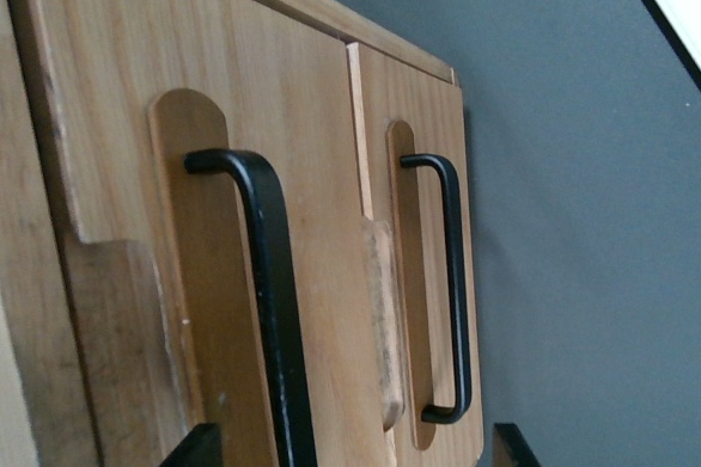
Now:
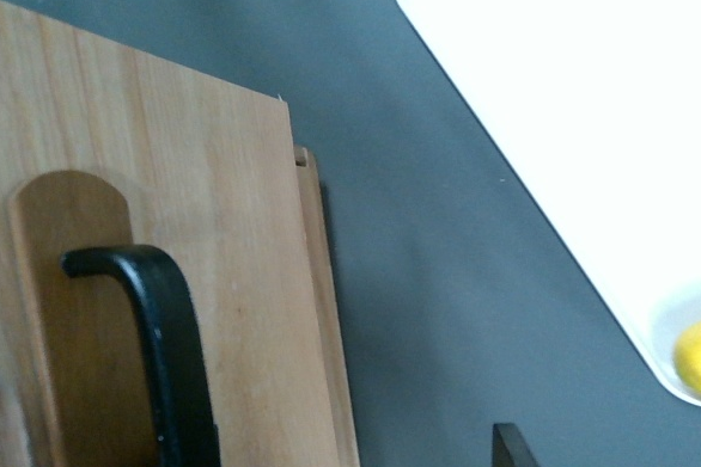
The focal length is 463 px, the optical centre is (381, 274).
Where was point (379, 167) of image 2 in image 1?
[541, 92]
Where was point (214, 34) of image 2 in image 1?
out of view
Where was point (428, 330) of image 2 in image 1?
[581, 268]
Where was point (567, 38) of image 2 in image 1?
out of view
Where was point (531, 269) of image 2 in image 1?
out of view
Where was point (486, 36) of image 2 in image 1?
out of view
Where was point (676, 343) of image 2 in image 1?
out of view
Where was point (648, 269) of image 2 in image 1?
out of view
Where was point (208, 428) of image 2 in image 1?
on the gripper
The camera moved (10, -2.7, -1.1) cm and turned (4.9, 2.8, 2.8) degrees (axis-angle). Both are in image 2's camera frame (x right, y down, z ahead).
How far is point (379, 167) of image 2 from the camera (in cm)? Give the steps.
Match in image 1: (541, 92)
Lens distortion: small
Corrected for the turn = (541, 92) rotated by (-4.9, -2.8, -2.8) degrees = (504, 132)
Disparity in x = 504 − 379 = 125 px
Pixels from centre = 504 − 381 = 123 px
Depth = (focal length × move right − pixels from centre × move ahead) / disparity = (463 × 10 − 123 × (-1.1)) / 125 = (4630 − (-135.3)) / 125 = 4765.3 / 125 = 38.1 cm
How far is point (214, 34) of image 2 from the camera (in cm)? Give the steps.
Match in image 1: out of view, so can't triangulate
Depth by eye ≈ 43.5 cm
